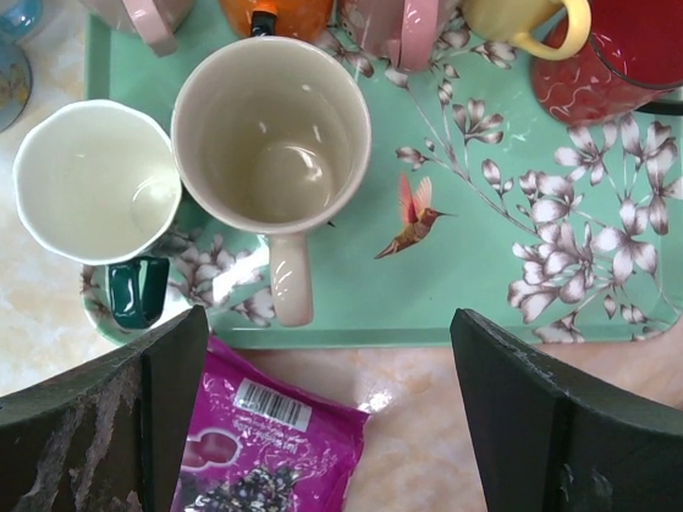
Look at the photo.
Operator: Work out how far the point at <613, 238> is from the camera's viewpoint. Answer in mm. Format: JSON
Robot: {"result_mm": 372}
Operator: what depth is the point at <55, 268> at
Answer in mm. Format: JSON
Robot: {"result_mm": 347}
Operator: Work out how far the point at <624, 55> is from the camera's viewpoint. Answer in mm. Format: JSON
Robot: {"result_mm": 366}
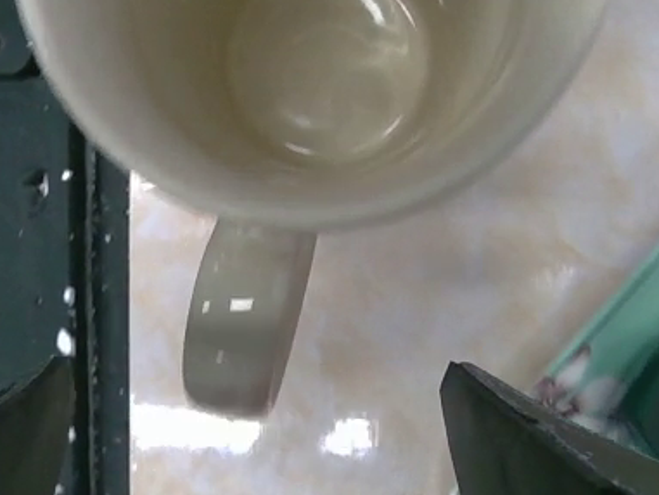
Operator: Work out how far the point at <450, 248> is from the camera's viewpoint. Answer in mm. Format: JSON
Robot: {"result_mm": 244}
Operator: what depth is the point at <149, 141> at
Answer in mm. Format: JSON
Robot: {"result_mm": 115}
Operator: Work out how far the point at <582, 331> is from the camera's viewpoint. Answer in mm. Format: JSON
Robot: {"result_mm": 243}
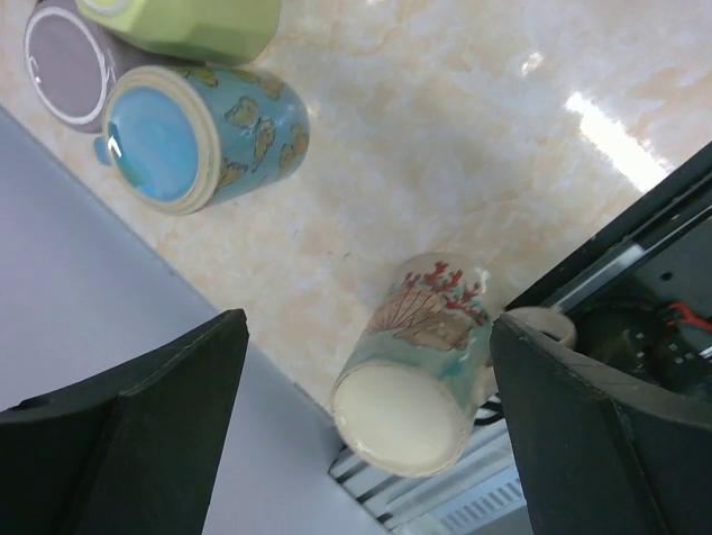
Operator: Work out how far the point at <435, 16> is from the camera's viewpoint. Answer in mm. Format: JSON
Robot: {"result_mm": 276}
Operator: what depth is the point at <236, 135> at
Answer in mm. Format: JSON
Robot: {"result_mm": 253}
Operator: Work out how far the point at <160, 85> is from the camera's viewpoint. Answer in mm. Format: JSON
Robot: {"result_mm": 234}
